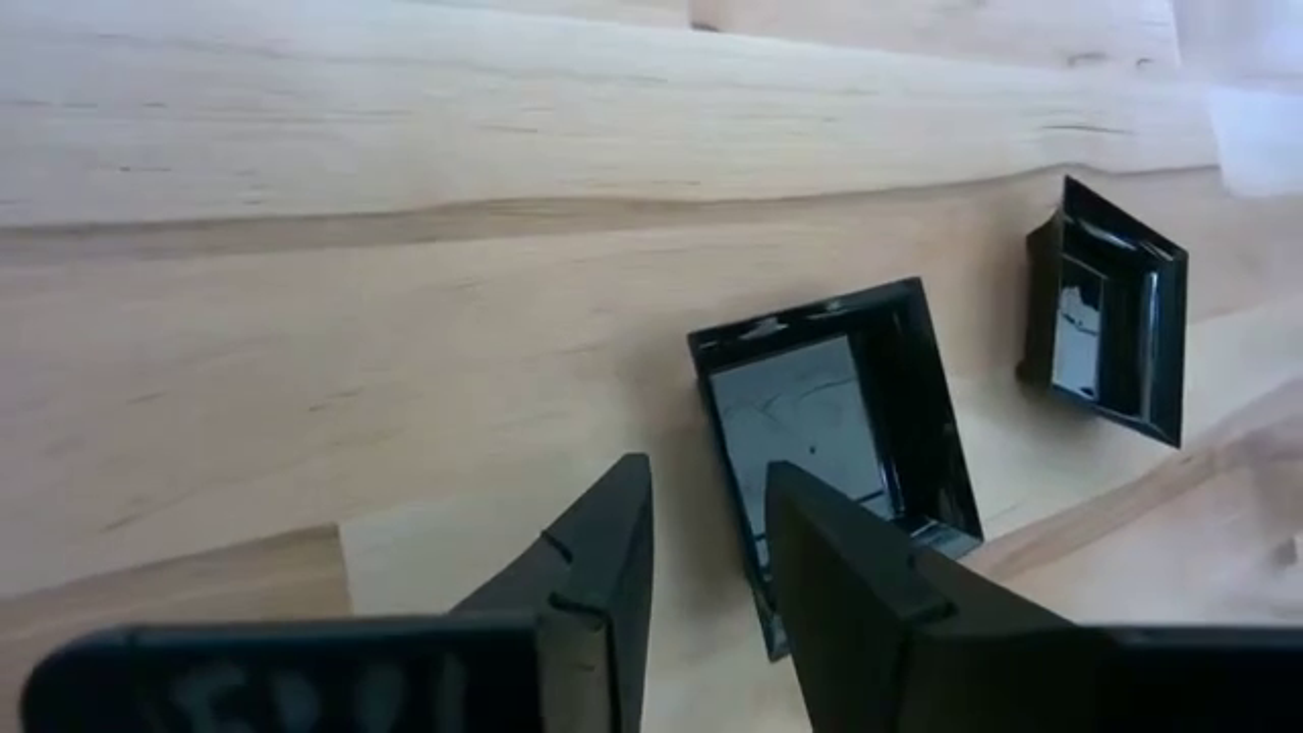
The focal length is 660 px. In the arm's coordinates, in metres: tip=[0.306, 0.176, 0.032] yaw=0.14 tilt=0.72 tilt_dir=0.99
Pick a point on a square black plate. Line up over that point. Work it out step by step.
Square black plate: pixel (835, 440)
Spot straight below the gripper: (644, 488)
Offset right in the image ~ 0.045 m
Offset up in the image ~ 0.010 m
Image right, in the arm's axes = (cos(yaw), sin(yaw)) = (cos(0.14), sin(0.14)) = (0.990, 0.140)
Image up, in the arm's axes = (-sin(yaw), cos(yaw)) = (-0.140, 0.990)
Move = offset right * image right + offset up * image up = 0.045 * (0.990, 0.140) + 0.010 * (-0.140, 0.990) = (0.043, 0.016) m
Target = tip + move = (0.306, 0.176) + (0.043, 0.016) = (0.349, 0.192) m
Distance to move = sqrt(0.043**2 + 0.016**2) = 0.046 m
Lined up before moving (within 0.02 m)? 0.046 >= 0.02, so no
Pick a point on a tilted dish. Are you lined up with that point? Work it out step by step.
Tilted dish: pixel (1104, 308)
Spot straight below the gripper: (644, 488)
Offset right in the image ~ 0.151 m
Offset up in the image ~ 0.052 m
Image right, in the arm's axes = (cos(yaw), sin(yaw)) = (cos(0.14), sin(0.14)) = (0.990, 0.140)
Image up, in the arm's axes = (-sin(yaw), cos(yaw)) = (-0.140, 0.990)
Move = offset right * image right + offset up * image up = 0.151 * (0.990, 0.140) + 0.052 * (-0.140, 0.990) = (0.142, 0.073) m
Target = tip + move = (0.306, 0.176) + (0.142, 0.073) = (0.448, 0.249) m
Distance to move = sqrt(0.142**2 + 0.073**2) = 0.160 m
Lined up (within 0.02 m)? 0.160 >= 0.02, so no
